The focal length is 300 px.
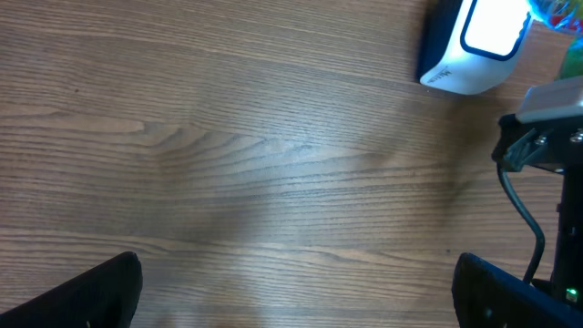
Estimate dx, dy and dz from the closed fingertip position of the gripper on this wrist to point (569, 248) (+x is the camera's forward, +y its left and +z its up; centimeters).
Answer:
(12.4, -20.8, -2.9)

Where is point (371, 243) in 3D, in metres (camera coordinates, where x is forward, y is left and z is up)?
(0.366, -0.096, -0.098)

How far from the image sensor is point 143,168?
318 mm

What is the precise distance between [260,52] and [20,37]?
243 millimetres

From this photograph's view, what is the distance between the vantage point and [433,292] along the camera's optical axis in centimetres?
38.1

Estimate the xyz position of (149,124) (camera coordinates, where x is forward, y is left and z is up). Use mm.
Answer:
(320, 156, 44)

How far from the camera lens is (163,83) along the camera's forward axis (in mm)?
323

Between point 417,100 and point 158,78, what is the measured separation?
0.314 meters

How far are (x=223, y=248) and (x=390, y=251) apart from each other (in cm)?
20.4

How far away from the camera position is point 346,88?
14.29 inches

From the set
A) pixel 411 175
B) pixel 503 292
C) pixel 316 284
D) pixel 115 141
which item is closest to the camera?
pixel 503 292

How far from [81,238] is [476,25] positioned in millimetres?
476

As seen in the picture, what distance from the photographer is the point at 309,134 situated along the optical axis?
0.353 metres

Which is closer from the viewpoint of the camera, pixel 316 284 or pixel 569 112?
pixel 569 112

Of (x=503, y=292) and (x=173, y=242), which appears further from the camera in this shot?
(x=173, y=242)

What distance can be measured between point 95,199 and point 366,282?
0.323 m

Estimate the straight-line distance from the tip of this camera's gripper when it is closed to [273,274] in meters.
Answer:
0.265

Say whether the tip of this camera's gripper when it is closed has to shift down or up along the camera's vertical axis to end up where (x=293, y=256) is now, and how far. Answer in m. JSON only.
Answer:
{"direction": "down", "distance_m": 0.074}

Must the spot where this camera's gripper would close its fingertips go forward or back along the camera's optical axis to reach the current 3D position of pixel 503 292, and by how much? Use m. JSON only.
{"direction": "back", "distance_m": 0.026}

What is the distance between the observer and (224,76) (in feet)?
1.100

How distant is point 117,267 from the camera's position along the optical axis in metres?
0.084

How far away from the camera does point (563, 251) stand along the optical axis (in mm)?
223

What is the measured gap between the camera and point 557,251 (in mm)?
229

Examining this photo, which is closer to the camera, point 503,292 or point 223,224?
point 503,292

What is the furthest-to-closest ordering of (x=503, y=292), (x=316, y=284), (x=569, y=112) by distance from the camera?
(x=316, y=284)
(x=569, y=112)
(x=503, y=292)

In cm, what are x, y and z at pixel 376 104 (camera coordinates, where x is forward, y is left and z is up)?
(37.0, -10.4, 7.6)

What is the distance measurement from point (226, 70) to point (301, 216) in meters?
0.189
